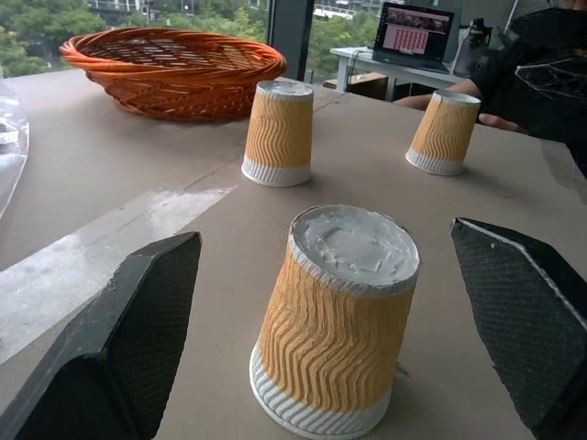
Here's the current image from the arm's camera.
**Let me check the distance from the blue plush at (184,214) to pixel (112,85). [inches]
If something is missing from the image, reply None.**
None

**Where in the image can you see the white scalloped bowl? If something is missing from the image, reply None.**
None

**Give the depth of pixel (359,180) relative to the camera. [inches]**
In camera coordinates, pixel (359,180) has a depth of 14.4in.

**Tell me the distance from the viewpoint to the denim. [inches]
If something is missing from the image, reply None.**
None

**Where in the image can you see the laptop? If something is missing from the image, reply None.**
(417,31)

